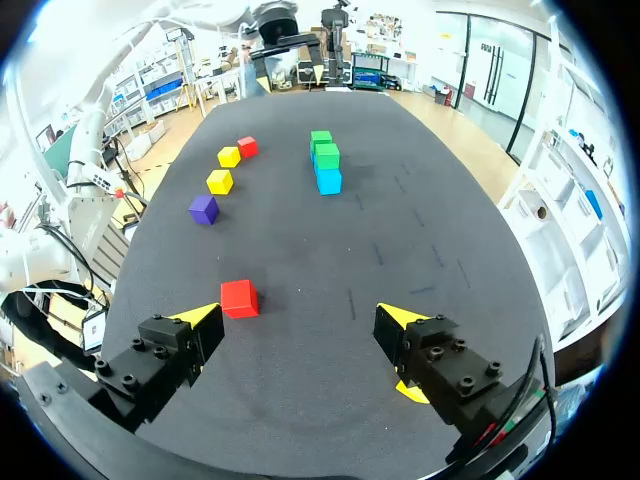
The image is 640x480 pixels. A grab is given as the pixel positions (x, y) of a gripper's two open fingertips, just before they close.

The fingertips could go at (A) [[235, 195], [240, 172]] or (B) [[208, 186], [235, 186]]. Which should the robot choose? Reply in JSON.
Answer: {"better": "B", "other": "slips"}

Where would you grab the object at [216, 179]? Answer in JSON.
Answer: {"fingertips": [[204, 187], [239, 186]]}

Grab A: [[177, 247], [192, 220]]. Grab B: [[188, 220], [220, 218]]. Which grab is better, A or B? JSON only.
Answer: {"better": "B", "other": "finger_hits_object"}

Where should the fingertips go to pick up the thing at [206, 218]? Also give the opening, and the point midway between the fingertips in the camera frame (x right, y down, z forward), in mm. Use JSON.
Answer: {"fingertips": [[197, 233], [216, 197]], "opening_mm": 73, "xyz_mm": [-146, -28, 288]}

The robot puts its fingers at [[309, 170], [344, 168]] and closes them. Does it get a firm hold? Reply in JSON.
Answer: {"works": true}

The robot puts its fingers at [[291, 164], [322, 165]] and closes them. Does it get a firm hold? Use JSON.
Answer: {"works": false, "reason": "finger_hits_object"}

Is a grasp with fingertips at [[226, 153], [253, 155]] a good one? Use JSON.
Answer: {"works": false, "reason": "slips"}

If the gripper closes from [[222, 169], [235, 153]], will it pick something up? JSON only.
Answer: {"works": true}

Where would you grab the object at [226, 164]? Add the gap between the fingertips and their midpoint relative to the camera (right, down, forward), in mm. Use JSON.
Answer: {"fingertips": [[216, 160], [244, 161]], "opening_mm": 66, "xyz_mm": [-147, -139, 374]}

